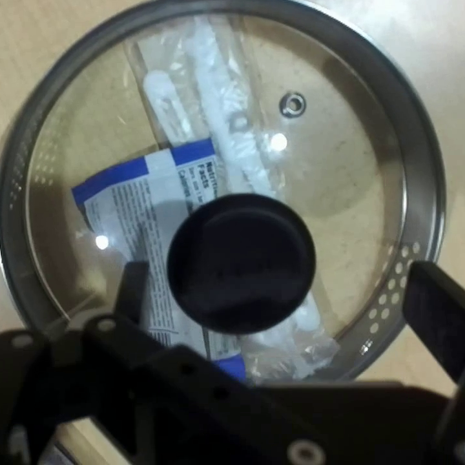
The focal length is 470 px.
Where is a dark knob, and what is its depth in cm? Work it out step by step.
Location: (239, 265)
Opposite edges: (167, 271), (315, 257)
Span in pixels = √((315 - 167)² + (271 - 257)²) = 149 px
True span ≈ 5.4 cm
Depth = focal length · true span / span in pixels = 470 · 5.4 / 149 = 17.0 cm
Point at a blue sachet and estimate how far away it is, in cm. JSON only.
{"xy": [130, 206], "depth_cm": 22.4}
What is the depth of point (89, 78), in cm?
22.7
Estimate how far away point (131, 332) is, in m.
0.112
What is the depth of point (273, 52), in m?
0.229
